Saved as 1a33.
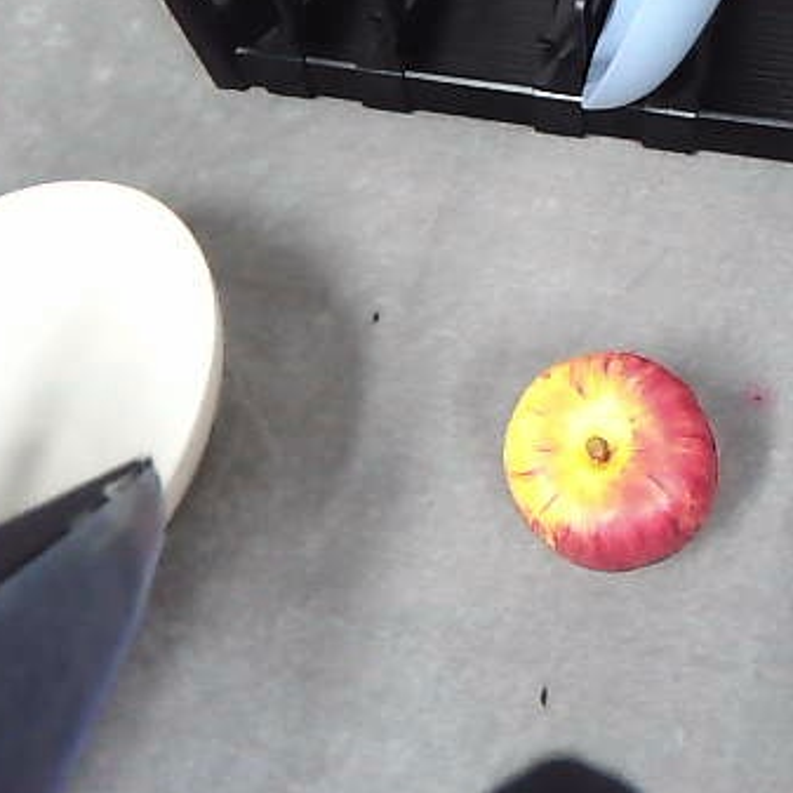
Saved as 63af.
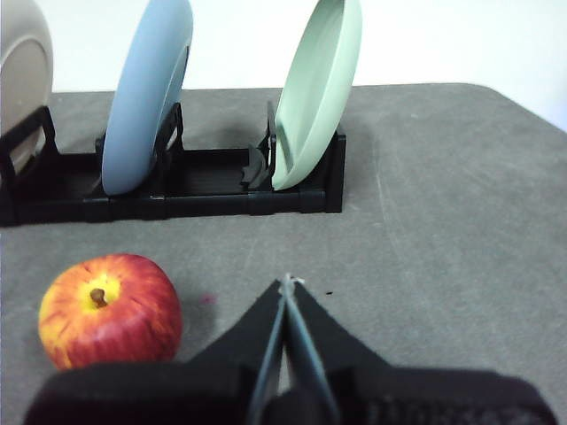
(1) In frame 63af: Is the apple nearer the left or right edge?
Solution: Left
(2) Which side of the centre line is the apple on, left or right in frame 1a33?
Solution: Right
